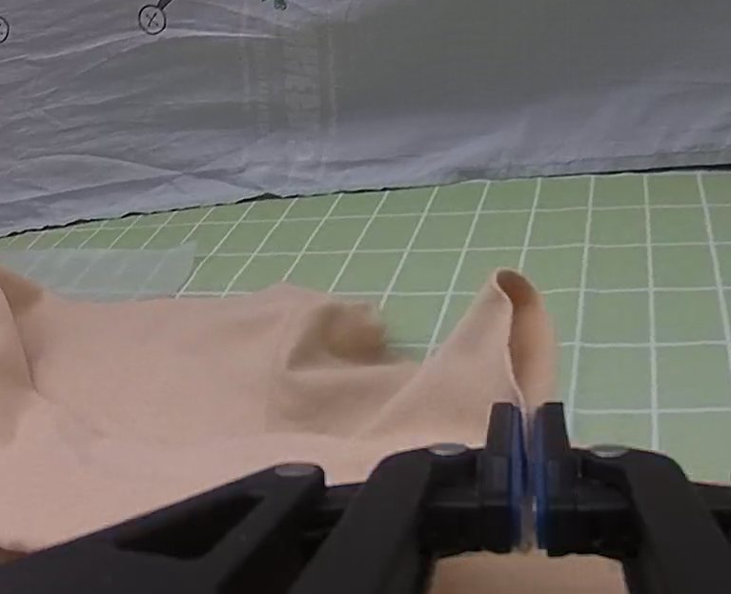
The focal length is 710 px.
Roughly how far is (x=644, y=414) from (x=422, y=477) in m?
0.237

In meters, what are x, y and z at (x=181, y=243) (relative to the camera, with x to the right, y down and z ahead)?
(-0.148, -0.040, 0.553)

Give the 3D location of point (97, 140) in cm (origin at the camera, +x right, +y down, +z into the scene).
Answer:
(-26.1, -14.1, 63.4)

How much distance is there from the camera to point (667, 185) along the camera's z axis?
45.8 cm

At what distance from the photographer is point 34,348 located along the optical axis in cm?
45.0

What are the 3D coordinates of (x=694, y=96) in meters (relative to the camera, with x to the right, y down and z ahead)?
(0.228, -0.142, 0.448)

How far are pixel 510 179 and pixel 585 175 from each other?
5.6cm

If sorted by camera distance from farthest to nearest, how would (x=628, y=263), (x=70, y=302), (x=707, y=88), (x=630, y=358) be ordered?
(x=70, y=302)
(x=707, y=88)
(x=628, y=263)
(x=630, y=358)

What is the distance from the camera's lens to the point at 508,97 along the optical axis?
502 millimetres

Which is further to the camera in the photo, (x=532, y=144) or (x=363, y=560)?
(x=532, y=144)

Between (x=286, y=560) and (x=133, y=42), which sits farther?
(x=133, y=42)

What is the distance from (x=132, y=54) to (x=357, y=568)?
59.9 centimetres

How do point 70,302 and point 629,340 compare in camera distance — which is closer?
point 629,340

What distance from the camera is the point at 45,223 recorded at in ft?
2.160

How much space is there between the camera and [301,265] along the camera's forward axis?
48.0cm

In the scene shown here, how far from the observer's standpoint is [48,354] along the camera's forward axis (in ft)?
1.460

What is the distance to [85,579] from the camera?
0.066 m

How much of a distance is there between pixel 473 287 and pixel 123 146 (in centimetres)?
38.8

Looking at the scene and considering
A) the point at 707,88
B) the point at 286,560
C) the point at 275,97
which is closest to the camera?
the point at 286,560

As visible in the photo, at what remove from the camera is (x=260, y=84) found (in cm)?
56.1

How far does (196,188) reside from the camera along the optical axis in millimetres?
617

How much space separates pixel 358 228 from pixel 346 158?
93 millimetres
